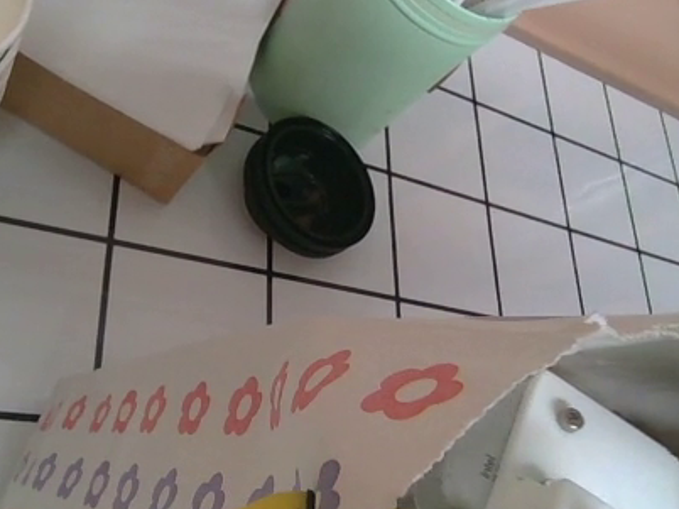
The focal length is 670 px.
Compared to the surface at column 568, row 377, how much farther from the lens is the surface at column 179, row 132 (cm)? 19.5
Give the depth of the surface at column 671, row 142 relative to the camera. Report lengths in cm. 77.4
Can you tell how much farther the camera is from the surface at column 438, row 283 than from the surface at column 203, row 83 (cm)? 11.4
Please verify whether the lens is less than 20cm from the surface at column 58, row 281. No.
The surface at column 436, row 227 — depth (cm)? 51.5
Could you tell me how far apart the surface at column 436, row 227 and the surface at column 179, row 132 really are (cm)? 23.2
